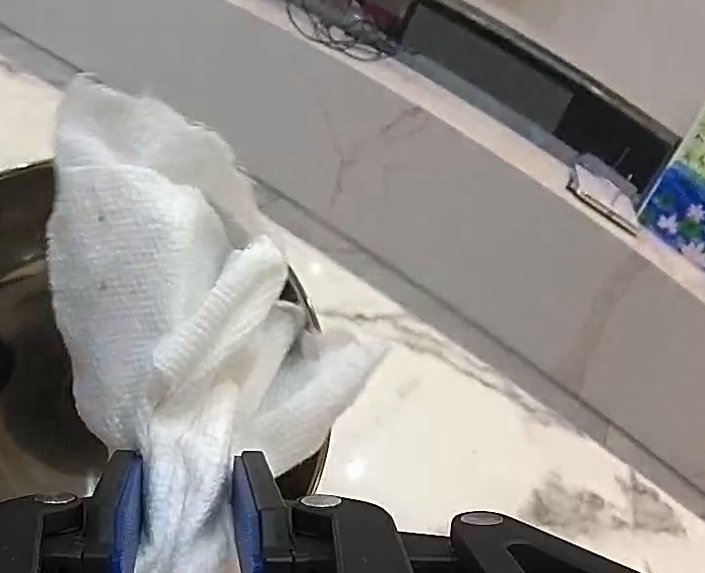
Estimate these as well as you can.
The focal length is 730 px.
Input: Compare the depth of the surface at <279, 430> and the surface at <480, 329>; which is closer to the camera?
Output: the surface at <279, 430>
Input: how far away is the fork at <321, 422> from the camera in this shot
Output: fork not found
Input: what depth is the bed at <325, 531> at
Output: not in the image
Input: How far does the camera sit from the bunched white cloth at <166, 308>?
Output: approx. 14 centimetres
